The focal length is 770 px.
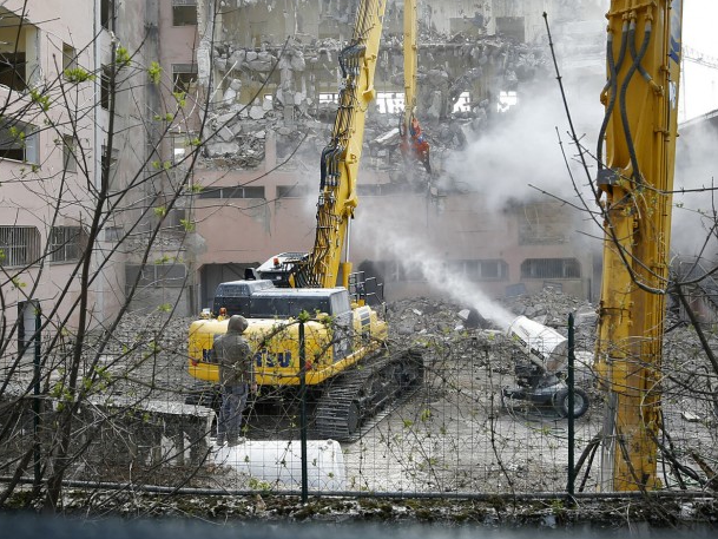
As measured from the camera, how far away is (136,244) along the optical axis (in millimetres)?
4810

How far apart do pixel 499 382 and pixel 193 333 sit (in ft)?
21.2

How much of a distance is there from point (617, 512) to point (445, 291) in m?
24.9

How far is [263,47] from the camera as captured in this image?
34653mm

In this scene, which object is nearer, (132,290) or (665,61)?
(132,290)

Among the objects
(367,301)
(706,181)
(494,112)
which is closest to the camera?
(367,301)

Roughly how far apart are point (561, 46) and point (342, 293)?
1035 inches

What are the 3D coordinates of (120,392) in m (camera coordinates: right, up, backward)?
(-1.46, -0.74, -4.87)

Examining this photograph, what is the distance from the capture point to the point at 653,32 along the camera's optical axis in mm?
6042

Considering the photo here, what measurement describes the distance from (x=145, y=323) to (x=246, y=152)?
28151mm

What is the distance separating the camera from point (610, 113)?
6123mm

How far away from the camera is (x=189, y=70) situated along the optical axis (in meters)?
29.8

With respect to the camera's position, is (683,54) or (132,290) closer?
(132,290)

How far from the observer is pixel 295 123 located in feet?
113

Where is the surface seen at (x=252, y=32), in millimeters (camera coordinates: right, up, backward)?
(-5100, 11418, -36714)

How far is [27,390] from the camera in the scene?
4.23 m

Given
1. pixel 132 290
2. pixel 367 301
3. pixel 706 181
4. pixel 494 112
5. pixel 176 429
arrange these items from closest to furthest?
pixel 132 290
pixel 176 429
pixel 367 301
pixel 706 181
pixel 494 112

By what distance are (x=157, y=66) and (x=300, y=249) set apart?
1083 inches

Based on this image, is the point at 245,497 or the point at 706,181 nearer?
the point at 245,497

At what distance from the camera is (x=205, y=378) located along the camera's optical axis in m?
11.4

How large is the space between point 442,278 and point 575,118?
979 cm

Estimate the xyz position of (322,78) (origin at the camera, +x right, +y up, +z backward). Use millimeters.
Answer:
(-1684, 8846, -35313)

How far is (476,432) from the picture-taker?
657cm
